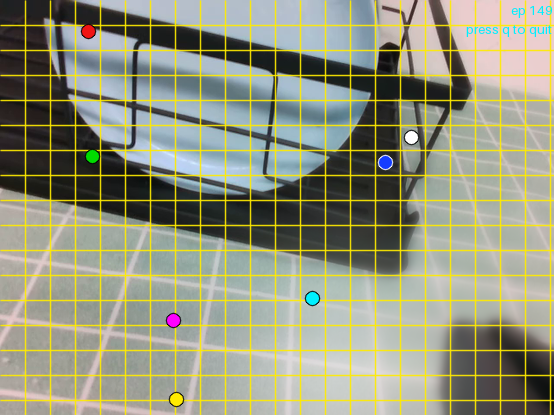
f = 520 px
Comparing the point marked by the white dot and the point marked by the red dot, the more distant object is the point marked by the white dot.
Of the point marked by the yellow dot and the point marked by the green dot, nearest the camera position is the point marked by the yellow dot.
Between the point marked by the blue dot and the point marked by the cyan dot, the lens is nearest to the point marked by the cyan dot.
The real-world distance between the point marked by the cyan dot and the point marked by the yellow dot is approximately 11 cm.
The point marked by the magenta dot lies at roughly 30 cm from the camera.
